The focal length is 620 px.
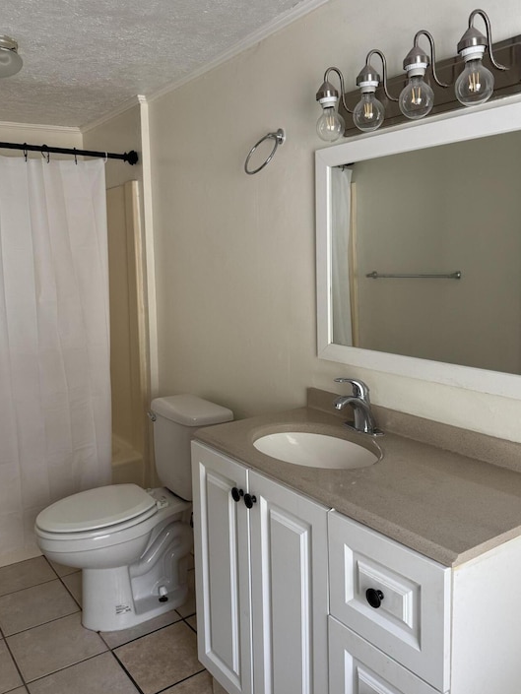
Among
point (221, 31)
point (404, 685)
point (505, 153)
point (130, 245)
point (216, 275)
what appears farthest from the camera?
point (130, 245)

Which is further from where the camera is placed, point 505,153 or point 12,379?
point 12,379

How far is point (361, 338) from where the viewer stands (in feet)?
6.13

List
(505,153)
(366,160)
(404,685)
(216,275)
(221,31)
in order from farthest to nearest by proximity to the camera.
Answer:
1. (216,275)
2. (221,31)
3. (366,160)
4. (505,153)
5. (404,685)

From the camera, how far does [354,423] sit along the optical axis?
1.84 metres

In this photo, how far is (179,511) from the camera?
2.48 m

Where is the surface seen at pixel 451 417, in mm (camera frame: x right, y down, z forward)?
(497, 184, 1624)

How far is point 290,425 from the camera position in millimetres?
1903

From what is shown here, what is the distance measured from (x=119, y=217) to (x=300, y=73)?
153 cm

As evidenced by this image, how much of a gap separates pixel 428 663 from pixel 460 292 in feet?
2.84

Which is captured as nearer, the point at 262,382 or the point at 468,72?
the point at 468,72

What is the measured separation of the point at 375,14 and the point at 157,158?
142 centimetres

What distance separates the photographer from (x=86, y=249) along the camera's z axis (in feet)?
9.41

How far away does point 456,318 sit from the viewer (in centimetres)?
160

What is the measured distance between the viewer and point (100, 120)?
327 centimetres

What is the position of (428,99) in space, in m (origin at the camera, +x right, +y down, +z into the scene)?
(0.40, -0.58, 1.45)

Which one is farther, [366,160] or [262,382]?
[262,382]

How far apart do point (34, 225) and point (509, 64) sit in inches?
81.9

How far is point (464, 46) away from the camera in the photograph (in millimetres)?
1342

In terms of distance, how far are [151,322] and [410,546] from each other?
6.85 feet

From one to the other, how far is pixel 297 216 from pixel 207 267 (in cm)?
64

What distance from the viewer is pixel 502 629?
1.23m

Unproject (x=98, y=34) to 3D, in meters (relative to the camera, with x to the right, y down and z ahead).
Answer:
(-0.55, -1.07, 2.08)
